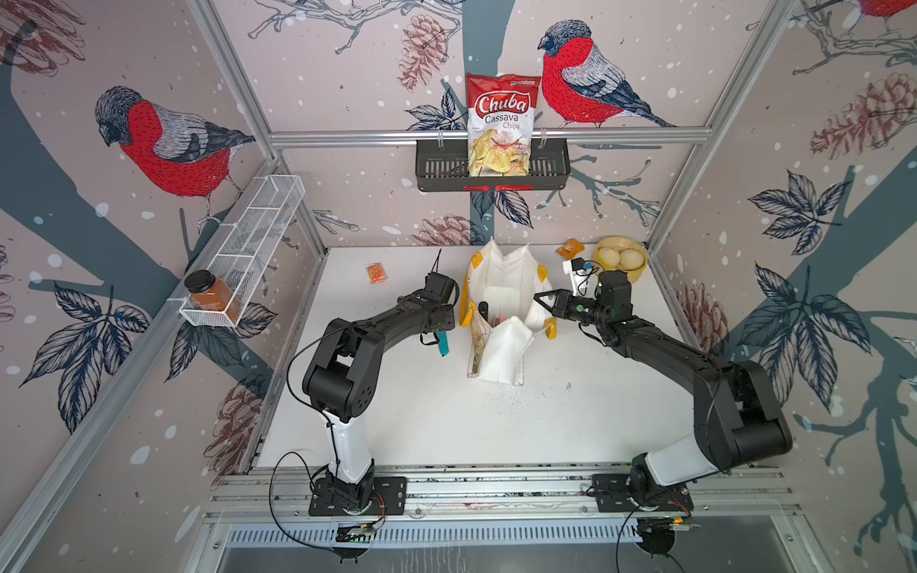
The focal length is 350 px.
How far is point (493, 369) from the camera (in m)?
0.905
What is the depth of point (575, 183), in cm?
111.4
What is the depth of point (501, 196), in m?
1.147
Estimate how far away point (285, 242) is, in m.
1.068
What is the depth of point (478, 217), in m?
1.208
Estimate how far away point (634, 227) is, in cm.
123.5
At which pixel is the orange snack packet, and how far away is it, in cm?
(376, 273), 113.7 cm
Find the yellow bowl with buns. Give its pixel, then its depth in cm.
(622, 254), 112.5 cm
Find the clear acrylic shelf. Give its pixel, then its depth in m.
(268, 204), 0.910 m
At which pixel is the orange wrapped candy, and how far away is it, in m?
(572, 247), 1.214 m
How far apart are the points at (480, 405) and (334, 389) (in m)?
0.464
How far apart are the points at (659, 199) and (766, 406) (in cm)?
85.9
